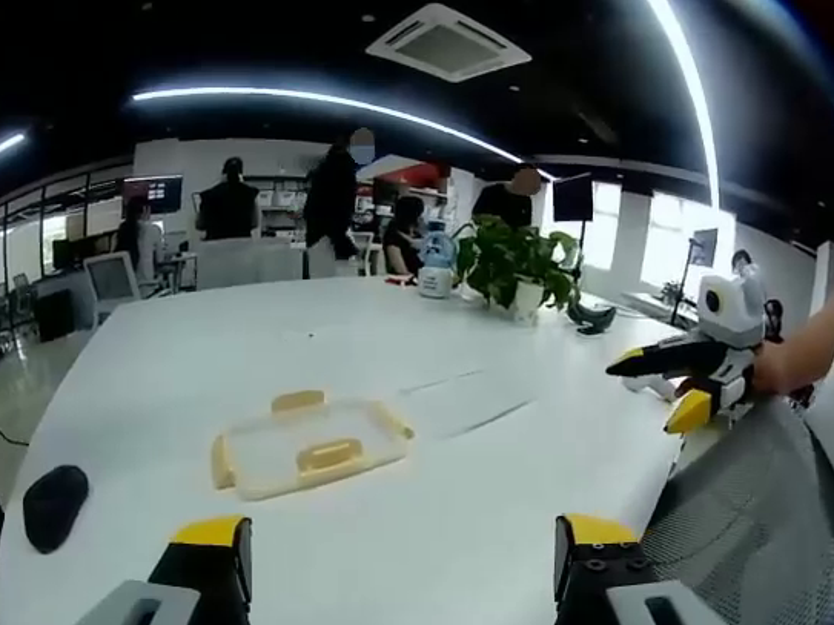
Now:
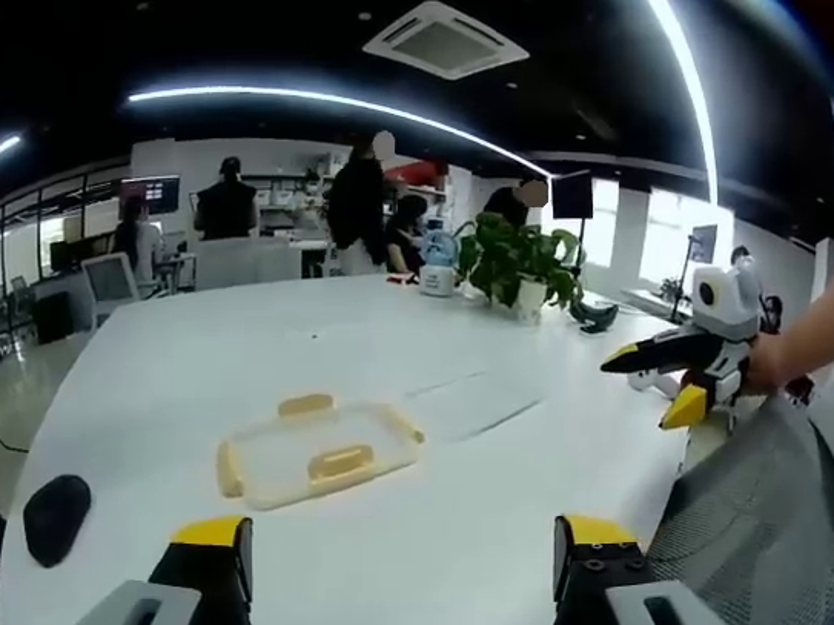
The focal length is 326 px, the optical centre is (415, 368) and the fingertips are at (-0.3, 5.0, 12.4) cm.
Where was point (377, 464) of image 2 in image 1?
[365, 458]
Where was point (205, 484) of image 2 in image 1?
[199, 477]
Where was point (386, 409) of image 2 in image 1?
[377, 406]
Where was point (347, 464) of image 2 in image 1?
[336, 457]
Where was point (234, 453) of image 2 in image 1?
[227, 446]
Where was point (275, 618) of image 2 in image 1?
[271, 612]
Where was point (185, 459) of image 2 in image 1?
[181, 454]
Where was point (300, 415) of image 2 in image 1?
[292, 410]
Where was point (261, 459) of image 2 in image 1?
[254, 453]
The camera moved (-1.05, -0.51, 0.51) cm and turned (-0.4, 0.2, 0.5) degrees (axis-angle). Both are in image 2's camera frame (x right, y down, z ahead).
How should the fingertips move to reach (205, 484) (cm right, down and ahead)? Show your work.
Same point in image 1: (199, 477)
Lens distortion: too large to triangulate
Estimated depth ≈ 23.4 cm
Right of the camera ≈ -18.9 cm
Down from the camera ≈ 10.4 cm
From the fingertips = (right, down, depth) − fingertips = (-18.9, 10.4, 23.4) − (-0.3, 5.0, 12.4) = (-18.6, 5.4, 11.0) cm
If I closed now, would that point be between the fingertips? no
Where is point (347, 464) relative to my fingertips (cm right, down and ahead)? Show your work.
Same point in image 1: (336, 457)
Lens distortion: too large to triangulate
Estimated depth ≈ 26.0 cm
Right of the camera ≈ -5.6 cm
Down from the camera ≈ 8.0 cm
From the fingertips = (right, down, depth) − fingertips = (-5.6, 8.0, 26.0) − (-0.3, 5.0, 12.4) = (-5.3, 3.0, 13.6) cm
If I closed now, would that point be between the fingertips? no
